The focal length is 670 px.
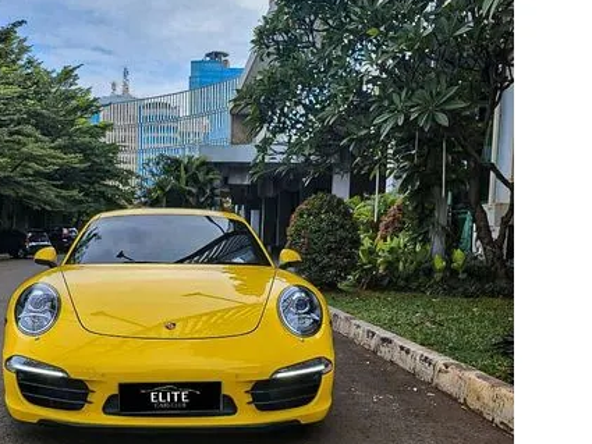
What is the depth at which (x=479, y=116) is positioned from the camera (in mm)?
9060

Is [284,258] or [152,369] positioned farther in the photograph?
[284,258]

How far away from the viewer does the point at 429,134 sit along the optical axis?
8336 millimetres

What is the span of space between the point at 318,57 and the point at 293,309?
7.07 metres

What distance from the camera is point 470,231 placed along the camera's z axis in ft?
36.4

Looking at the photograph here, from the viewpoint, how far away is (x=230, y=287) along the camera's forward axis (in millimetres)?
3348

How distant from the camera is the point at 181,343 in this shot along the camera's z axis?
2.83 meters

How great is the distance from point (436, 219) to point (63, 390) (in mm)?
7482

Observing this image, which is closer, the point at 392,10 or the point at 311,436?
the point at 311,436

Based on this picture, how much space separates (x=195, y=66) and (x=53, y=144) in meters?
10.3

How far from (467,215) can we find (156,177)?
97.3 feet

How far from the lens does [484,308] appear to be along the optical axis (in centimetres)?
765

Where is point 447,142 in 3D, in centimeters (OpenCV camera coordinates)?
(182, -94, 890)

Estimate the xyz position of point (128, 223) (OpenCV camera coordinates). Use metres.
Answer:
(-1.05, 0.00, 4.18)

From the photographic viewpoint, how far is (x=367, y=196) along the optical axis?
626 inches

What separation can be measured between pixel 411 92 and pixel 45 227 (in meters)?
32.1

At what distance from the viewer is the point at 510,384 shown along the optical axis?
150 inches

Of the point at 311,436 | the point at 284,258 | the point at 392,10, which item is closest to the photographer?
the point at 311,436

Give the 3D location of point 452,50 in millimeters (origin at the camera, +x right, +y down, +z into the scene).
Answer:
(1617, -1795, 7899)

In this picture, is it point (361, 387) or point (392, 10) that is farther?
point (392, 10)

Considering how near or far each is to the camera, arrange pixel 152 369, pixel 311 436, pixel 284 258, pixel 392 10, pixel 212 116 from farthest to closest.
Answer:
1. pixel 212 116
2. pixel 392 10
3. pixel 284 258
4. pixel 311 436
5. pixel 152 369

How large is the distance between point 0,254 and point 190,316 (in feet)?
84.6

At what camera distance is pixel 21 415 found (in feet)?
9.26
